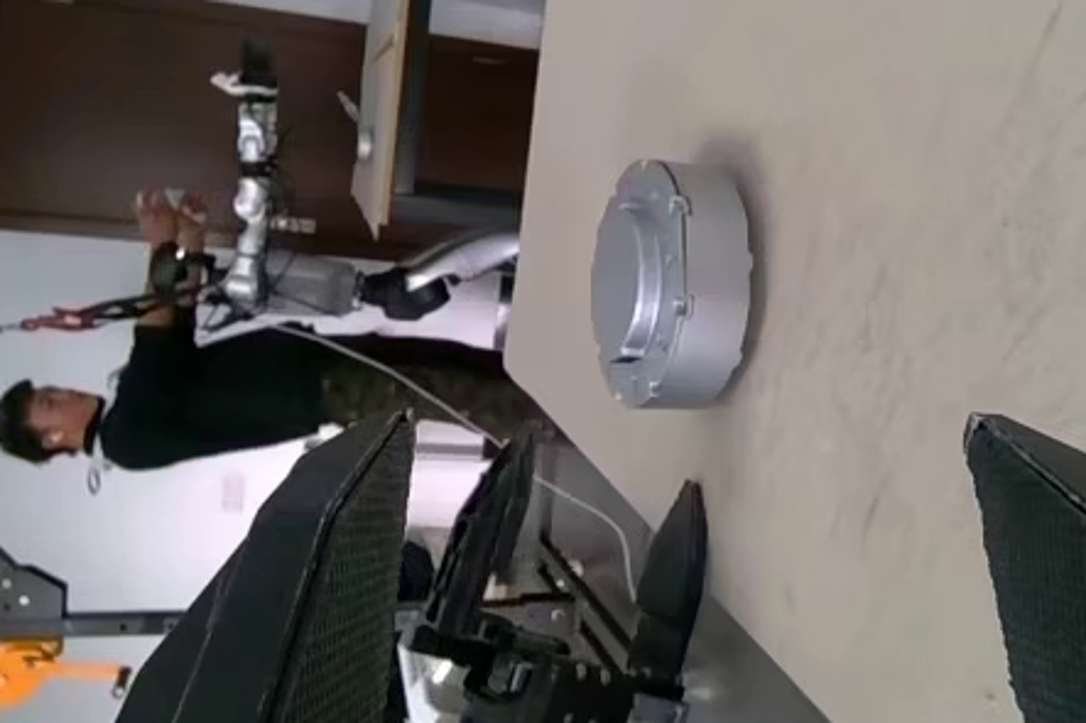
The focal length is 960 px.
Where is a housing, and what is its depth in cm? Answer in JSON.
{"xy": [670, 283], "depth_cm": 33.2}
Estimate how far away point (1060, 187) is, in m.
0.203
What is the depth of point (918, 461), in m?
0.243
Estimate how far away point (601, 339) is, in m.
0.371
